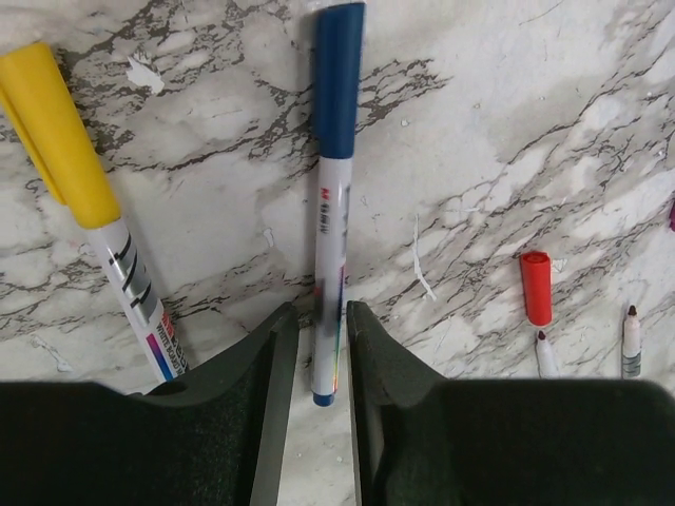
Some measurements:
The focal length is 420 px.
Prompt: Pushing the red cap at (535, 263) over toward the blue plastic cap at (324, 401): right or left, camera view?
[A] left
[B] right
Response: [A]

Prompt: Which side of the blue plastic cap at (324, 401) needs a block so the red cap at (535, 263) can't slide sideways into it, right or left, from the camera's view?
[A] right
[B] left
Response: [A]

Prompt: Moving sideways, through which edge could the white red-tipped marker pen at (631, 353) leave the frame after the shorter trip: left or right?
[A] left
[B] right
Response: [B]

Prompt: After a quarter turn clockwise of the image, which of the white red-tipped marker pen at (631, 353) or the red cap at (535, 263) lies closer to the right edge?
[A] the white red-tipped marker pen
[B] the red cap
Response: [B]

Prompt: To turn away from the white red-tipped marker pen at (631, 353), should the wrist camera pan left or right?
[A] left
[B] right
Response: [A]

